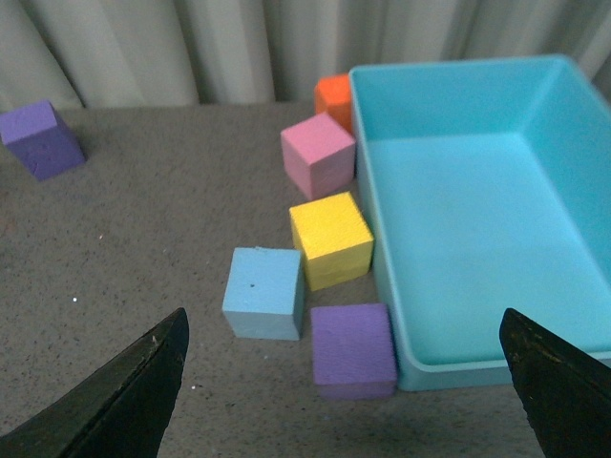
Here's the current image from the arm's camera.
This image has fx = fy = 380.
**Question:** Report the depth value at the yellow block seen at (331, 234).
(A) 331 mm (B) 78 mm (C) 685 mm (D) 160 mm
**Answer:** A

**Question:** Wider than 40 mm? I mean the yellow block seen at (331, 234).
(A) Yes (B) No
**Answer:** A

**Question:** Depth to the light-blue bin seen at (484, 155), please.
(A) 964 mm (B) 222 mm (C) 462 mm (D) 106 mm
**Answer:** C

